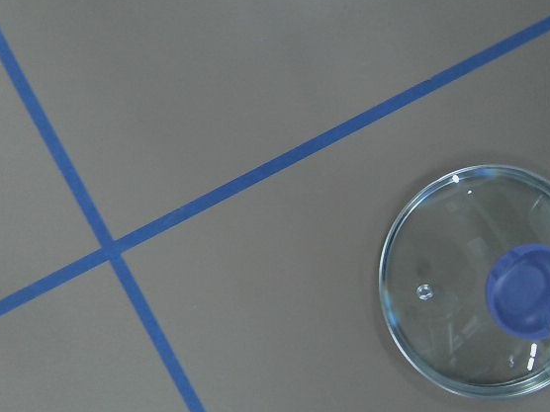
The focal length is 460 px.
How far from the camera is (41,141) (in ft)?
1.069

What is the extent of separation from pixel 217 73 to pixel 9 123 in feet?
0.499

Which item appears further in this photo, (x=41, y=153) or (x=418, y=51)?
(x=418, y=51)

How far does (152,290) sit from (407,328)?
0.622 feet

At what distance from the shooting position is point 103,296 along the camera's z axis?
0.327m

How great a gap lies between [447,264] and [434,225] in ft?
0.100

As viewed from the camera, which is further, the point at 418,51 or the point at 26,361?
the point at 418,51

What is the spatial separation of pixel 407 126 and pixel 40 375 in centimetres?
32.2

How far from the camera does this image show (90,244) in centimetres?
32.7

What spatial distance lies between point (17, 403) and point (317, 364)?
0.216 meters

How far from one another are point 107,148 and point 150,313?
123 millimetres

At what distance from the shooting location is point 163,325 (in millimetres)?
330

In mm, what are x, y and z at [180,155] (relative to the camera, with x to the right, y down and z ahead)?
(-69, -37, 334)

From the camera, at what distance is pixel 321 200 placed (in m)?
0.341

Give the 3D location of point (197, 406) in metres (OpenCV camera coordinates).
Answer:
(-0.056, 0.145, 0.331)

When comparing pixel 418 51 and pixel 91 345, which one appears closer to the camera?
pixel 91 345

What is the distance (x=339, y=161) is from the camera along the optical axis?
0.343 meters

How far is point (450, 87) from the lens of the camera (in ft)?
1.150

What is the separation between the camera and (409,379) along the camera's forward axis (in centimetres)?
34.3

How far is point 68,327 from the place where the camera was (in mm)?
325

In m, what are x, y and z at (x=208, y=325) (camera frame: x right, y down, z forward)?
(-0.049, 0.087, 0.332)
